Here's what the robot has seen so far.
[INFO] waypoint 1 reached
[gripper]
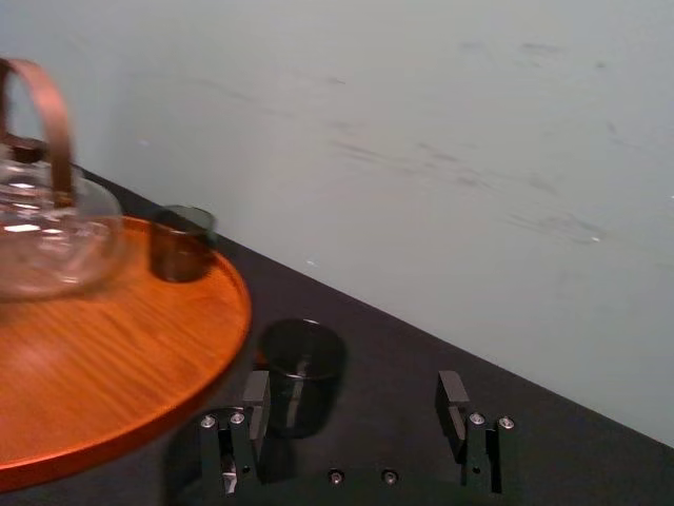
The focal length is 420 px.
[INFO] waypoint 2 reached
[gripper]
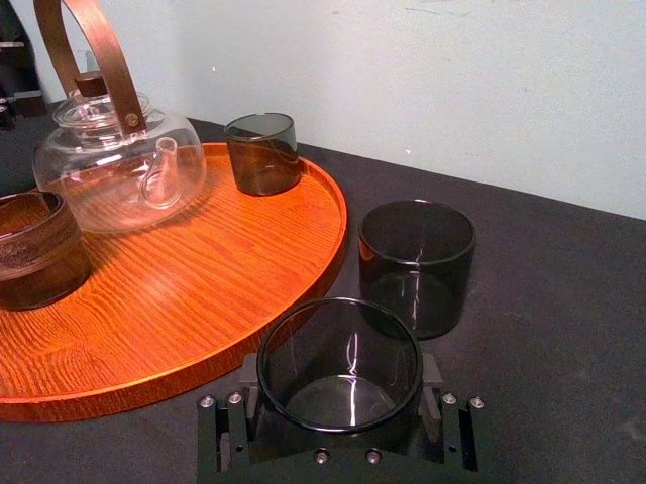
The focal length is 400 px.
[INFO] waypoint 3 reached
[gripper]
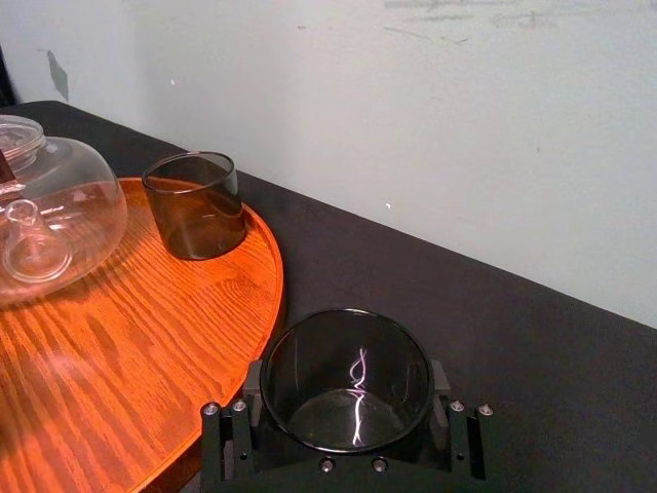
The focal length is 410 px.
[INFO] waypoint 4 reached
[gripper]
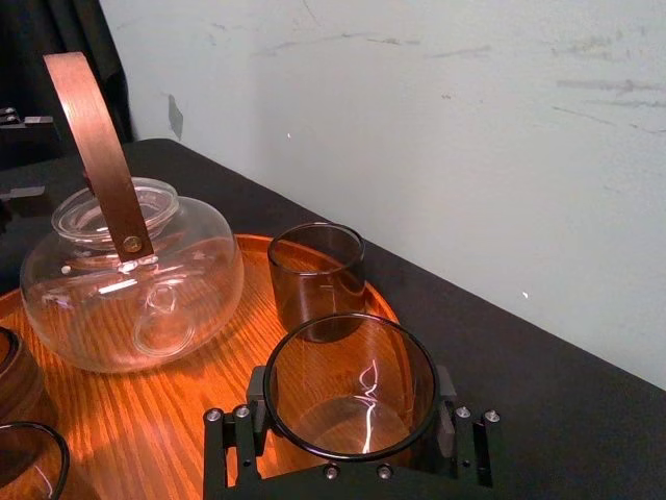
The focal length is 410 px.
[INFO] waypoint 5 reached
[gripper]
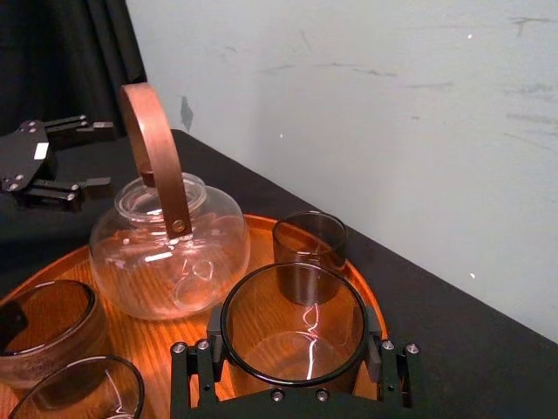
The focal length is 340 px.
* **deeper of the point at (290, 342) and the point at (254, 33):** point at (254, 33)
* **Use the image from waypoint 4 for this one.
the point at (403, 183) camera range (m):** 0.388
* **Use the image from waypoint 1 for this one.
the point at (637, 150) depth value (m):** 0.355
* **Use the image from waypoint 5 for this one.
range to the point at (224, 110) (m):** 0.665
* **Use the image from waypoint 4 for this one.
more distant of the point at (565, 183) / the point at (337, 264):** point at (337, 264)
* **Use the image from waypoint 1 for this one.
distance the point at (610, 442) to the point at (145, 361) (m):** 0.423
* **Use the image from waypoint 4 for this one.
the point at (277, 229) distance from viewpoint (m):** 0.484
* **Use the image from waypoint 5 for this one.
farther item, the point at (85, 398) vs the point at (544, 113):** point at (544, 113)
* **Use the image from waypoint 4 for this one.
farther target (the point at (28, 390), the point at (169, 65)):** point at (169, 65)
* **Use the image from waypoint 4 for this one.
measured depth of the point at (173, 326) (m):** 0.268
